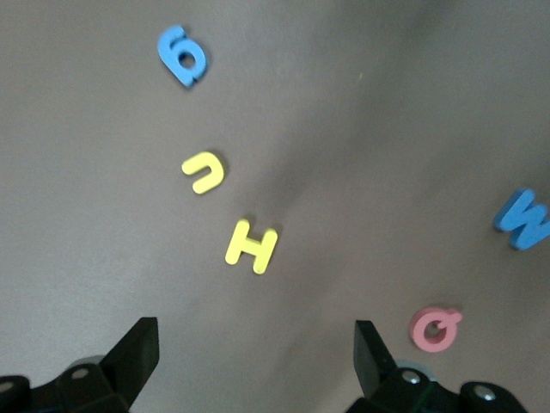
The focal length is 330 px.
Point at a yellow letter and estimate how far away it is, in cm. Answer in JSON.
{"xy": [262, 249], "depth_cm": 23.0}
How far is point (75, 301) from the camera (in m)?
0.239
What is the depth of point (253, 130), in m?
0.225
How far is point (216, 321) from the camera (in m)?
0.245
